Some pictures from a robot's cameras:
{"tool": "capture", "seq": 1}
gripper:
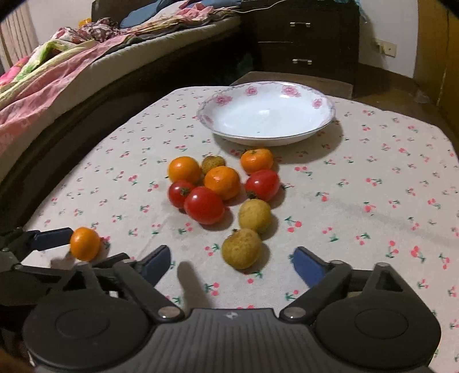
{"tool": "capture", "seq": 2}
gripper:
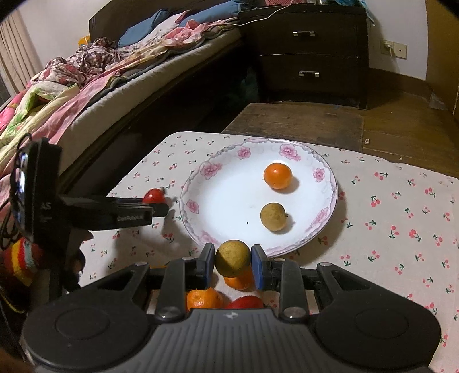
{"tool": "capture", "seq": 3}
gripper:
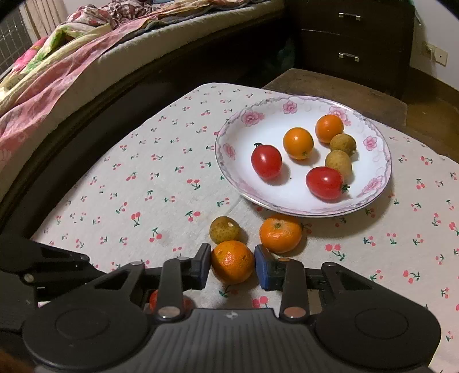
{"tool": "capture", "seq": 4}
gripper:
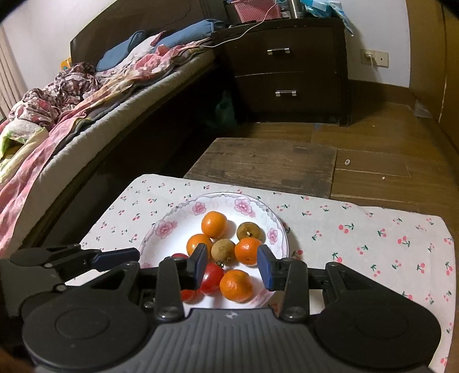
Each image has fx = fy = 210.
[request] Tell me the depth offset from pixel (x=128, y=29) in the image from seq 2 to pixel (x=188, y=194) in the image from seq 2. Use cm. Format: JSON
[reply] {"answer_cm": -70.8}
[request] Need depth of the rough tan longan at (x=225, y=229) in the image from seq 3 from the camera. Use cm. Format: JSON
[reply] {"answer_cm": 17.2}
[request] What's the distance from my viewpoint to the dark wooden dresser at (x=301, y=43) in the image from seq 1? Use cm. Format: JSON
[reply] {"answer_cm": 76.6}
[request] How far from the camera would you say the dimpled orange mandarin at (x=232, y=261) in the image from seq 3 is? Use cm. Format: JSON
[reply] {"answer_cm": 13.0}
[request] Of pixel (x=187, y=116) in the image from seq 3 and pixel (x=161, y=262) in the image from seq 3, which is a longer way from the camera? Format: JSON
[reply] {"answer": "pixel (x=187, y=116) in the image from seq 3"}
